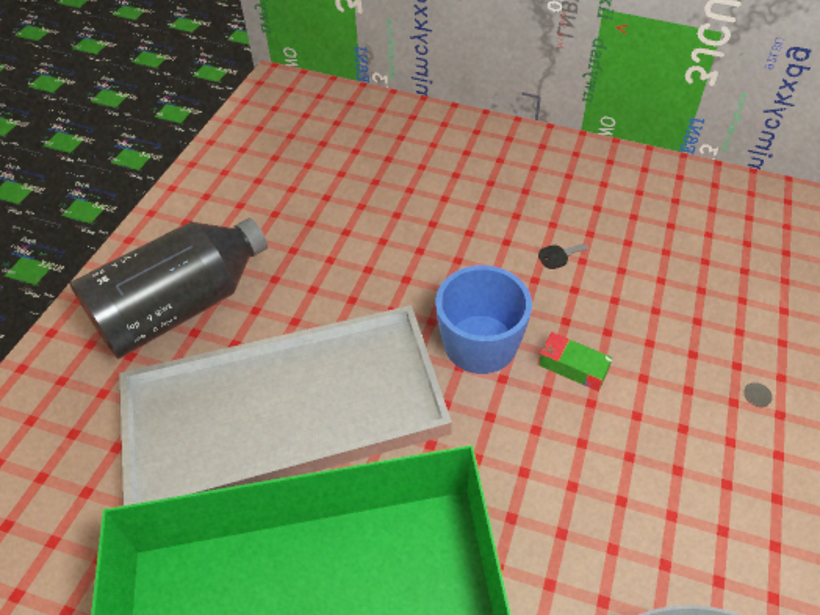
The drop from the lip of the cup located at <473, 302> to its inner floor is 5 cm.
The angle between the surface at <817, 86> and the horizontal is 90 deg.
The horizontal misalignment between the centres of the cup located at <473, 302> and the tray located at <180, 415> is 16 cm.
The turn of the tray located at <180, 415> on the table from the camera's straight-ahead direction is 77 deg.
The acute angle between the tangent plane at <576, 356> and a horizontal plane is 0 deg.
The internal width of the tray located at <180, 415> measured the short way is 10 cm.
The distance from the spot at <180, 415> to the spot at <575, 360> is 30 cm.
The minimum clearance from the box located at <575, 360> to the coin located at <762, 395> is 11 cm.
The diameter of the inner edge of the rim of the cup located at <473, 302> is 6 cm.
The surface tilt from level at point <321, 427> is 0 deg.
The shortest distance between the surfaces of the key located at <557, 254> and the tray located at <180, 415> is 13 cm.
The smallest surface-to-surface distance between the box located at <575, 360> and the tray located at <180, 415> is 8 cm.
